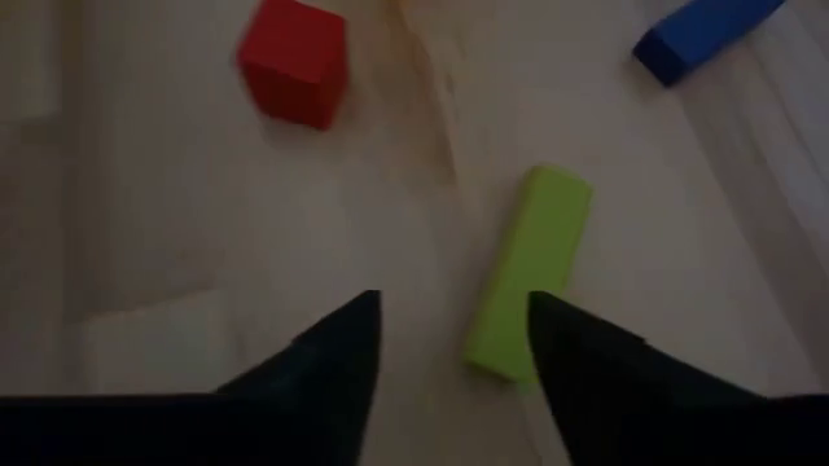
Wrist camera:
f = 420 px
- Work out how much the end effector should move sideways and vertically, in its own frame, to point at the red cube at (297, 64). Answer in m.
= left 0.049, then up 0.060
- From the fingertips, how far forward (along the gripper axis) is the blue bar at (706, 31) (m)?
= 0.100
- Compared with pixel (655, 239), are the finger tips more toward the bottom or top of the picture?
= Bottom
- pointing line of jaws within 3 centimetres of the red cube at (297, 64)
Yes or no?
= No
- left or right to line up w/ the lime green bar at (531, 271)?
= right
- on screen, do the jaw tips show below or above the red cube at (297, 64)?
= Below
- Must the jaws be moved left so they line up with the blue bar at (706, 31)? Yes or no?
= No
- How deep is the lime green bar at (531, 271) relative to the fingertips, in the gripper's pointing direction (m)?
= 0.035
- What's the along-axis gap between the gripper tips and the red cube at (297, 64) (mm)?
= 48
